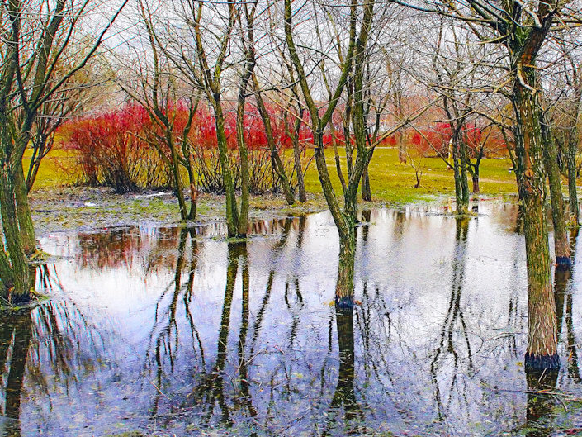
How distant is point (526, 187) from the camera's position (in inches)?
253

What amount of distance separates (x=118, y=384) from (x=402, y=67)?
4.94 metres

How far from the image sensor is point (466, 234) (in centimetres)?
1710

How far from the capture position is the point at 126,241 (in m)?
16.4

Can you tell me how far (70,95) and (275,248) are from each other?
7.68 m

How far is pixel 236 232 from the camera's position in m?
16.3

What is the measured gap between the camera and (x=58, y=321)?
369 inches

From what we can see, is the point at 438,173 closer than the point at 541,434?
No

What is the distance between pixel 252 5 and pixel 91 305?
779 cm

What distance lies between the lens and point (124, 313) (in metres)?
9.75

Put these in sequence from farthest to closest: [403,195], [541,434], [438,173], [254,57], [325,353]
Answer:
[438,173], [403,195], [254,57], [325,353], [541,434]

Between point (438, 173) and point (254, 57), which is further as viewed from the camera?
point (438, 173)

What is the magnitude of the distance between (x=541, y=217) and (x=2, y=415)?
213 inches

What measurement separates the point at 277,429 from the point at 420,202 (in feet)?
68.7

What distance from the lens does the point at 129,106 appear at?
26309mm

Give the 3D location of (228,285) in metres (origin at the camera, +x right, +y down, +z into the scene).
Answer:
(-1.06, 1.15, 11.47)

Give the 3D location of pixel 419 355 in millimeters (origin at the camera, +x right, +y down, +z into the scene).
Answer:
(1473, 1568, 7391)

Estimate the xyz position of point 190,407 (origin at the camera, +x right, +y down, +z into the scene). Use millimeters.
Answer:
(-918, 1743, 6176)

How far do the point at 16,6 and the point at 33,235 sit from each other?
21.2 feet

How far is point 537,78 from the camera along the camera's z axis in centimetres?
745

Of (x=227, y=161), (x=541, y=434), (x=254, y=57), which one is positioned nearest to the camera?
(x=541, y=434)

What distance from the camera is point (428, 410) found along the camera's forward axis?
585cm

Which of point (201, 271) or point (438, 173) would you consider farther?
point (438, 173)
